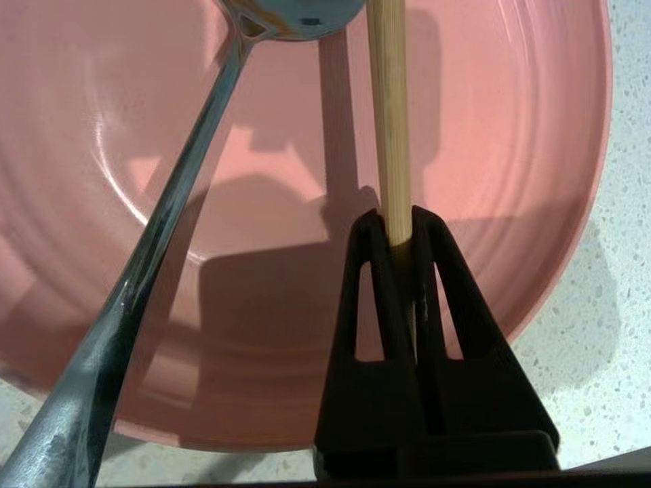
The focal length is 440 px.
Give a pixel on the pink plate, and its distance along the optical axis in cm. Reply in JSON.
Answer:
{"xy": [505, 136], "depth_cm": 15.6}

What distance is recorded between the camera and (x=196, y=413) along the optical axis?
122 mm

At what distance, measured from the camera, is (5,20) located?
4.61 inches

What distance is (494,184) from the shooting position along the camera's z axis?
155mm

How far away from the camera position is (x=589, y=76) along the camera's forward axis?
14.2 centimetres

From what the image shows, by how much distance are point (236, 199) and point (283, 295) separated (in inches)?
1.34

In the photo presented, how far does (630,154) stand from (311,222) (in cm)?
15.5

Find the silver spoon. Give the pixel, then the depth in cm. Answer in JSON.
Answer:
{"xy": [152, 224], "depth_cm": 13.2}

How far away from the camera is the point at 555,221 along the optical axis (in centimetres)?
14.5

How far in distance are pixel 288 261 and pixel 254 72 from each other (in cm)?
6.0

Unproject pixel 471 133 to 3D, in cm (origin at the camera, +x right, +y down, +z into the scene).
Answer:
(5.3, -4.0, 15.5)

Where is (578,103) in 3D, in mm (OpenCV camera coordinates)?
(88, -49, 146)

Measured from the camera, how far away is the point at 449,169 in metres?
0.154

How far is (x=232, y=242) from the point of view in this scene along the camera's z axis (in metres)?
0.141

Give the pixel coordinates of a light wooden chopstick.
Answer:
(389, 122)

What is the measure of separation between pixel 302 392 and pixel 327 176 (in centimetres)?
7.0

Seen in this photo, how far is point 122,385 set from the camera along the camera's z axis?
117 mm
